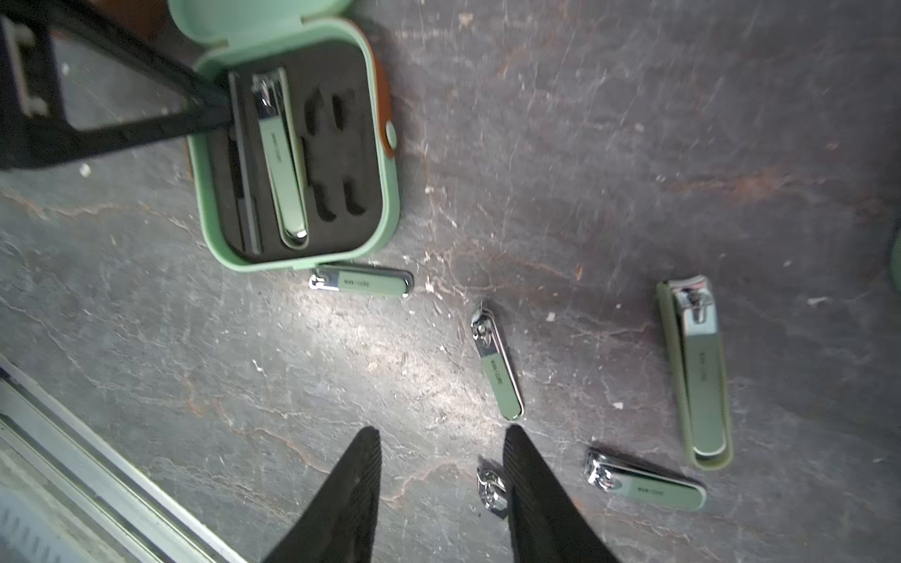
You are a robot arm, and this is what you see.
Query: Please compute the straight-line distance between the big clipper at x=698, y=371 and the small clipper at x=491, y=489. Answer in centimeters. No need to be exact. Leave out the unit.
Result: 12
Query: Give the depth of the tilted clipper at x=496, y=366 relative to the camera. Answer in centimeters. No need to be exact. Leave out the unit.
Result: 17
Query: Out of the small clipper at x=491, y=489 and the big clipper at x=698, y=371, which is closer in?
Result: big clipper
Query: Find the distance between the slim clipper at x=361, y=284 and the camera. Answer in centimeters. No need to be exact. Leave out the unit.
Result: 18
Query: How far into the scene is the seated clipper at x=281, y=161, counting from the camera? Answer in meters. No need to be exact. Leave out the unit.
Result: 0.18
